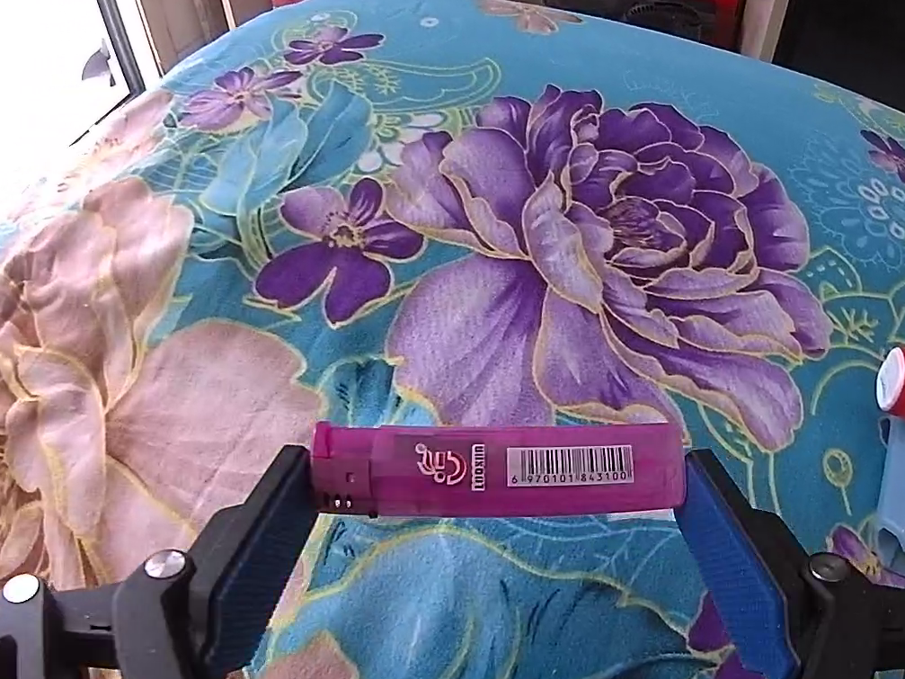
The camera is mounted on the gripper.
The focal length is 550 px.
Let me know the depth of the purple lighter. [cm] Return JSON.
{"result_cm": 10.8}

How much is the width of the purple lighter in cm? Return JSON.
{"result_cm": 1.8}

Report the depth value at the floral cloth. [cm] Return JSON.
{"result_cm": 22.5}

